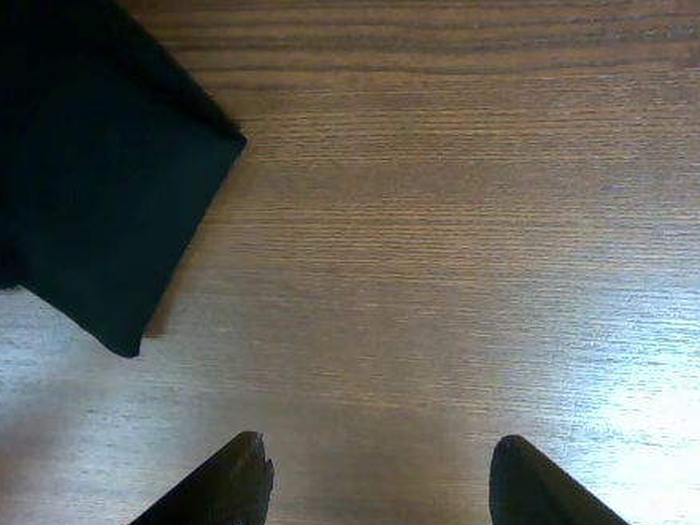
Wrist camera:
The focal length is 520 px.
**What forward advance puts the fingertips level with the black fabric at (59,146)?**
0.211 m

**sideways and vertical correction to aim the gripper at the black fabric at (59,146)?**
0.177 m to the left, 0.017 m up

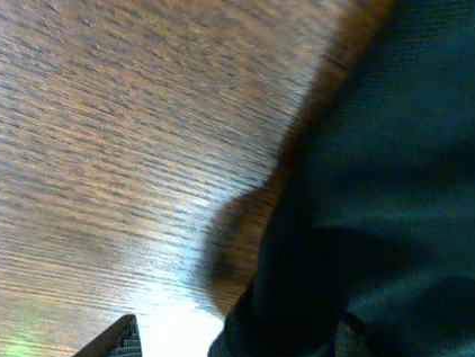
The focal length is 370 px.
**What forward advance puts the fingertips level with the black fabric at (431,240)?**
0.019 m

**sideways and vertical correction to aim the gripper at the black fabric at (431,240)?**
0.056 m to the right, 0.016 m up

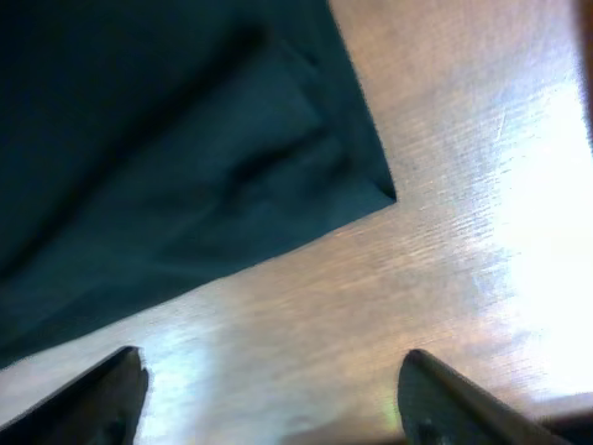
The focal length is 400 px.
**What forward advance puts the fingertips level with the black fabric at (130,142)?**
0.135 m

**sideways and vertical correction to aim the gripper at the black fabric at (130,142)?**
0.074 m to the left, 0.022 m up

